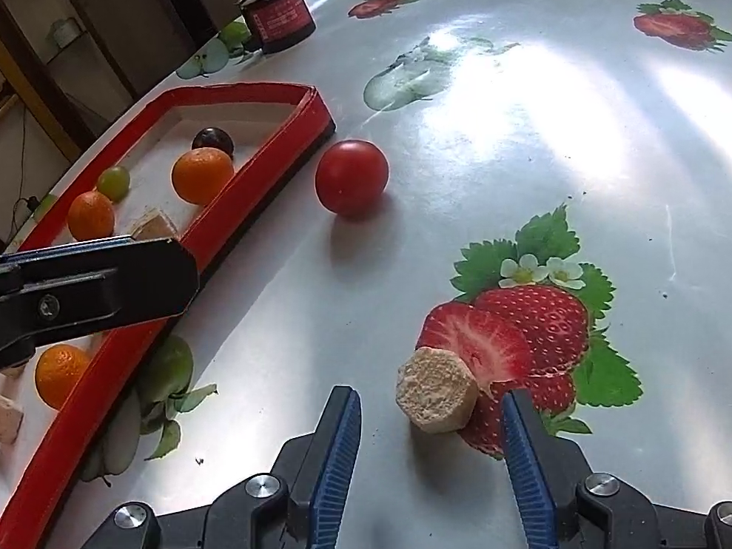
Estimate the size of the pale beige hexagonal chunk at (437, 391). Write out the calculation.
Real size ~ 2.6 cm
Edge pixels: (406, 361), (468, 422)
Size in the image = sqrt((468 - 406)**2 + (422 - 361)**2) = 87 px
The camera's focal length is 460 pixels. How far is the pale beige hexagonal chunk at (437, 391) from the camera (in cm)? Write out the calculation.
Depth = focal length * real size / size in the image = 460 * 2.6 / 87 = 13.7 cm
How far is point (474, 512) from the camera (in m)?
0.12
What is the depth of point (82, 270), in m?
0.08
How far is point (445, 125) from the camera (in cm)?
22.5
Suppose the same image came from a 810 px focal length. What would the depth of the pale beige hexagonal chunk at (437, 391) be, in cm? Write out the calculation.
Depth = focal length * real size / size in the image = 810 * 2.6 / 87 = 24.2 cm
